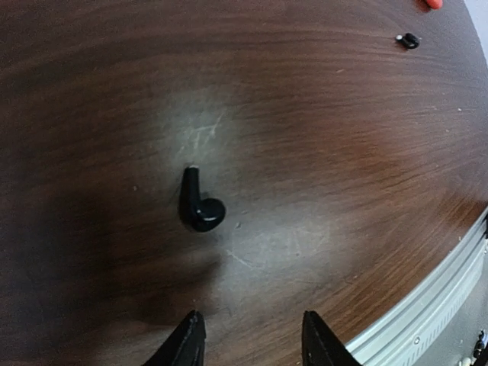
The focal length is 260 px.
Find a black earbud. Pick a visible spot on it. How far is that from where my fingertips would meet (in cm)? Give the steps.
Where the fingertips would meet: pixel (253, 323), depth ≈ 9.3 cm
Black earbud: pixel (202, 215), depth ≈ 11.8 cm
Forward = object depth - fingertip depth = 11.8 - 9.3 = 2.5 cm
Right of the fingertips ≈ -2.4 cm
Down from the fingertips ≈ -4.1 cm
Straight-line distance = √(forward² + right² + down²) = √(2.5² + (-2.4)² + (-4.1)²) = 5.4 cm
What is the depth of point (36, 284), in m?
0.091
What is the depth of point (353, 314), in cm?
17.8
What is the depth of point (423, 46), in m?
0.231
